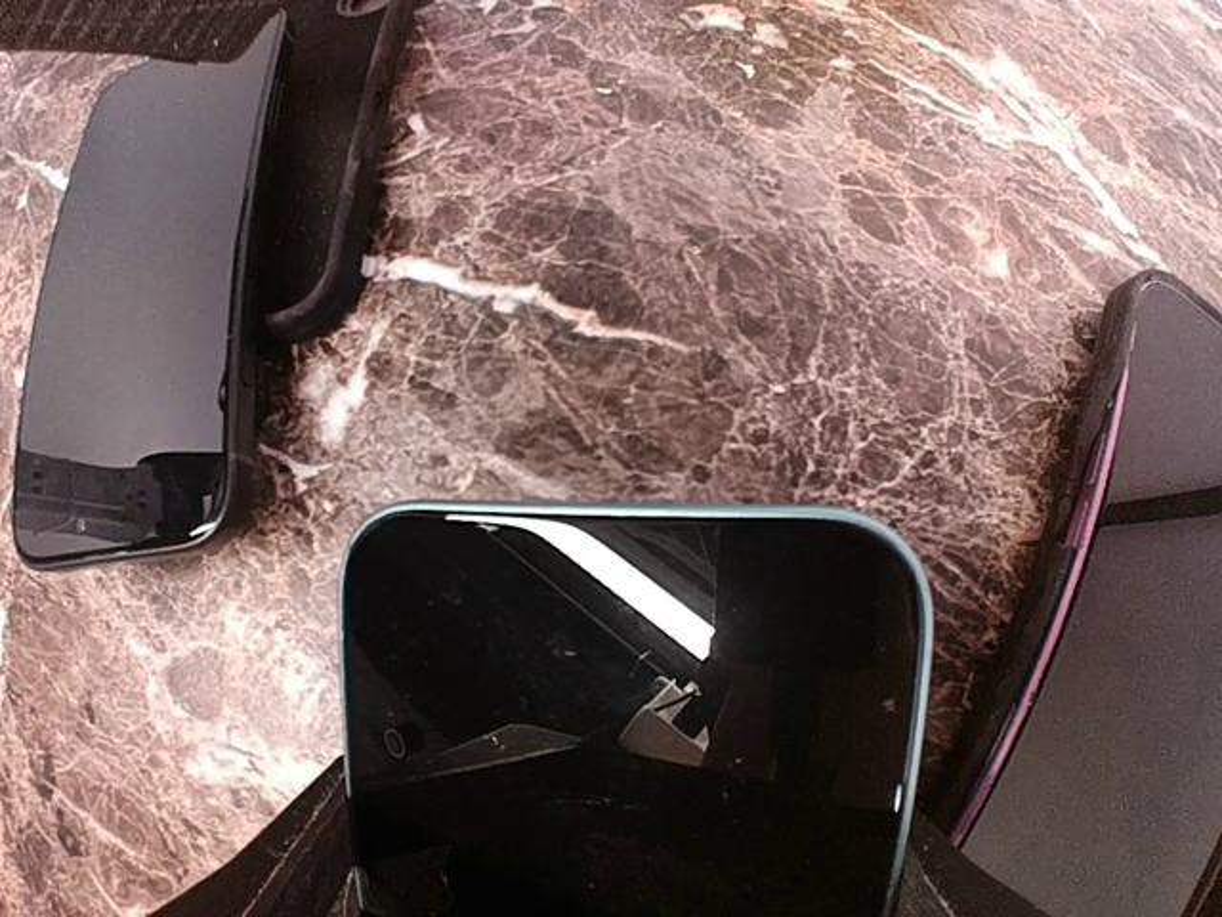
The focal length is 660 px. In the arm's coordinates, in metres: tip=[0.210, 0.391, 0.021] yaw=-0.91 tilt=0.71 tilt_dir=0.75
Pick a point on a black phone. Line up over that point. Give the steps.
Black phone: pixel (1093, 807)
Going straight down, the gripper lands at: (595, 792)
Gap right in the picture: about 0.088 m
Gap up in the picture: about -0.012 m
Picture right, in the arm's axes = (cos(yaw), sin(yaw)) = (cos(-0.91), sin(-0.91)) = (0.614, -0.790)
Picture up, in the arm's axes = (-sin(yaw), cos(yaw)) = (0.790, 0.614)
Move = gap right * picture right + gap up * picture up = 0.088 * (0.614, -0.790) + (-0.012) * (0.790, 0.614) = (0.045, -0.077) m
New position = tip + move = (0.210, 0.391) + (0.045, -0.077) = (0.255, 0.314) m
Length of the move = sqrt(0.045^2 + (-0.077)^2) = 0.089 m
Lined up before moving (within 0.02 m)? 0.089 >= 0.02, so no
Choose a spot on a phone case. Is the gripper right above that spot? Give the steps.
Phone case: pixel (346, 48)
Going straight down, the gripper lands at: (595, 792)
Gap right in the picture: about -0.066 m
Gap up in the picture: about 0.169 m
Picture right, in the arm's axes = (cos(yaw), sin(yaw)) = (cos(-0.91), sin(-0.91)) = (0.614, -0.790)
Picture up, in the arm's axes = (-sin(yaw), cos(yaw)) = (0.790, 0.614)
Move = gap right * picture right + gap up * picture up = -0.066 * (0.614, -0.790) + 0.169 * (0.790, 0.614) = (0.093, 0.156) m
New position = tip + move = (0.210, 0.391) + (0.093, 0.156) = (0.303, 0.547) m
Length of the move = sqrt(0.093^2 + 0.156^2) = 0.182 m
Lined up (within 0.02 m)? 0.182 >= 0.02, so no
